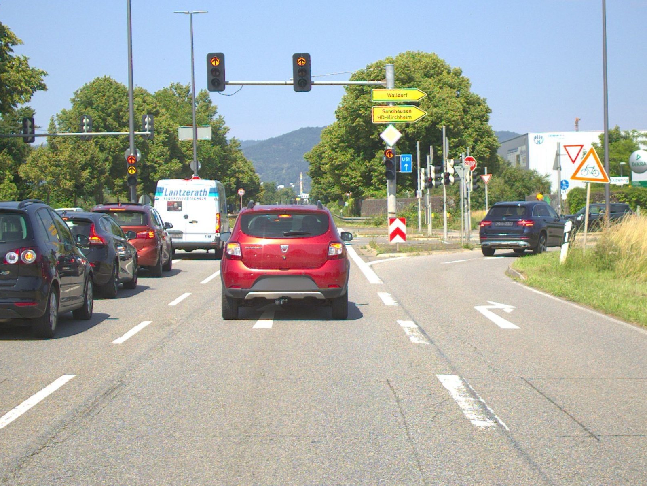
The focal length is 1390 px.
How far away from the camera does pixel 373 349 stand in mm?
14896

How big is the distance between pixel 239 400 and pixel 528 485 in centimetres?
378

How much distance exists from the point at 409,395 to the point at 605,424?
6.57 ft

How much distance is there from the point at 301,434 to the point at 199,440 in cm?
70

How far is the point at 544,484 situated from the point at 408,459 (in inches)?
42.8

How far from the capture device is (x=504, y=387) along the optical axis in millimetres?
11726

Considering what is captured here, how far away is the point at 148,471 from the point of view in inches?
315

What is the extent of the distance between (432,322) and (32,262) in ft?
18.0

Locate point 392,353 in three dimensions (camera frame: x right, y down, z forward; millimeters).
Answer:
(713, 1147, 14443)

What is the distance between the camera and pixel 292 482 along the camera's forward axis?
7679 mm

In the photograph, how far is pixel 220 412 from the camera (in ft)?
33.8

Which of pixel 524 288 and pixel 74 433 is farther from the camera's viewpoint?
pixel 524 288

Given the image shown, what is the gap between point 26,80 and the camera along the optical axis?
7062 cm

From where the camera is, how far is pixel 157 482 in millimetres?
7742

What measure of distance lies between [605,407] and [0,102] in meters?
63.9

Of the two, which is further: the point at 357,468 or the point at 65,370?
the point at 65,370

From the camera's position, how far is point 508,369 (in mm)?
13048

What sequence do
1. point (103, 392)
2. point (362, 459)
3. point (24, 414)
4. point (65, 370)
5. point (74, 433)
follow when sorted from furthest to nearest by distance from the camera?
point (65, 370) > point (103, 392) > point (24, 414) > point (74, 433) > point (362, 459)

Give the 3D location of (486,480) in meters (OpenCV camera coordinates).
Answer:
(0.91, 1.32, 7.74)

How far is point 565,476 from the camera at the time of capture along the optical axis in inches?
310

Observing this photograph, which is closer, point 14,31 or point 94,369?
point 94,369

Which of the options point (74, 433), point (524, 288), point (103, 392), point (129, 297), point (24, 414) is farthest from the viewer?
point (524, 288)

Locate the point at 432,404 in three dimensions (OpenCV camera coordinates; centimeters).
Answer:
(85, 124, 1073)
